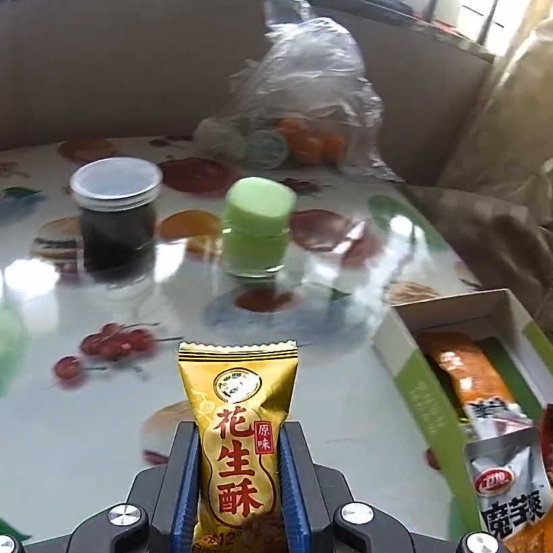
Picture-wise, does getting the gold peanut-candy packet to the green jar require moving it down or up?
=> Up
What displacement of the green jar at <258, 228>, in camera-frame left/right, up/down and forward/back, would make it coincide with the white lid at <115, 179>? I need it in cm.
=> Left 10.8cm, up 4.2cm, forward 0.1cm
quick depth q: does the white lid need to go farther from the cam or closer to the cam to get to the gold peanut-candy packet?
=> Closer
In this image, would the white lid be right or left of the gold peanut-candy packet?
=> Left
